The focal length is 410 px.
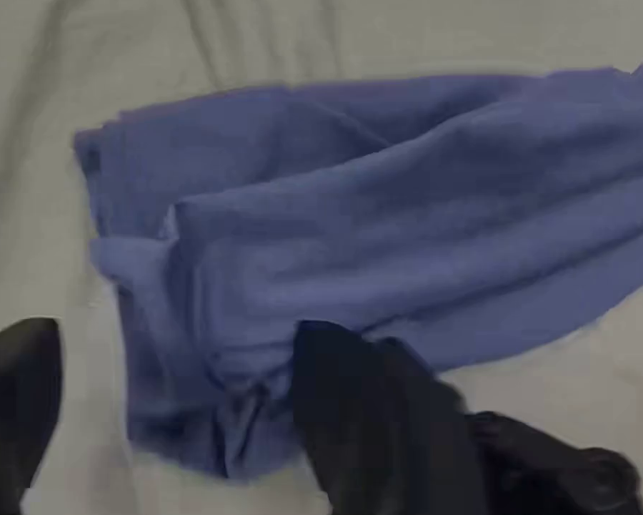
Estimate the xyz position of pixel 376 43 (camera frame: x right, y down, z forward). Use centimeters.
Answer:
(3.8, -11.7, 21.2)

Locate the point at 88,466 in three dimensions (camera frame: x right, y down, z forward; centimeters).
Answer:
(-9.4, 10.3, 15.4)

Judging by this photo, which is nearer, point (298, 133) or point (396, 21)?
point (298, 133)

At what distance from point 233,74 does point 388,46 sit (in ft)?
0.31

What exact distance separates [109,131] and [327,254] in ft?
0.38

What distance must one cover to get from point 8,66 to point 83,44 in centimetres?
4.6

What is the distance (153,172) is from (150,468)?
0.14 meters

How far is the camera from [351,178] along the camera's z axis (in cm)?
17.9

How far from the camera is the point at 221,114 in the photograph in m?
0.17

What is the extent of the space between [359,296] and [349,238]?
0.03m

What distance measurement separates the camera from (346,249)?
0.607 feet

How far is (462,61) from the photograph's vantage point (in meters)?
0.23

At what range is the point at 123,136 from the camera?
0.16 metres

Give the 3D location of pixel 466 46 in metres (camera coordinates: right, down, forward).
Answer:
(0.100, -0.122, 0.230)

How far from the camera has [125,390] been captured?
0.525 feet

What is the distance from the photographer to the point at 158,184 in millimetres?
166

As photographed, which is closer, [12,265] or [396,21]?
[12,265]

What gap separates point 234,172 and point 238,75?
55mm

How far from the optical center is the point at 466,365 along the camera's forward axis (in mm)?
199

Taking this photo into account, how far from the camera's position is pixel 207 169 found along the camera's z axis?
171 millimetres
